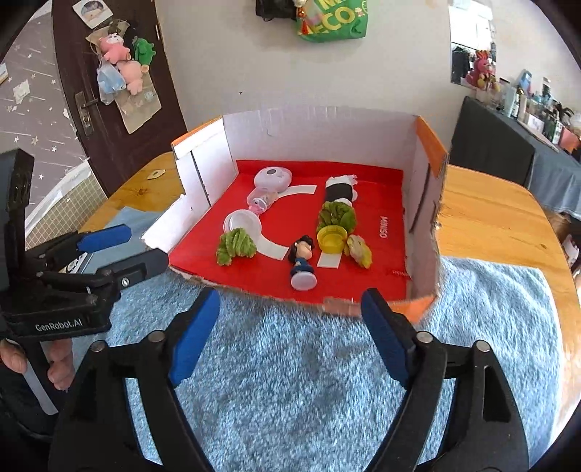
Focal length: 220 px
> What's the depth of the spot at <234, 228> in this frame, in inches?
9.6 inches
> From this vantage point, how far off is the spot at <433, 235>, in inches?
6.1 inches
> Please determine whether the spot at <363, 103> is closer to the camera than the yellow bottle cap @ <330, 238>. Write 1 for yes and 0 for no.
0
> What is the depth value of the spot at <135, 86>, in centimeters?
85.2 centimeters
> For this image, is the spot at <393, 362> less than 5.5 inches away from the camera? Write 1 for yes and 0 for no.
1
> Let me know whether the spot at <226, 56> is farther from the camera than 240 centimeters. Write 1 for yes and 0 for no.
0
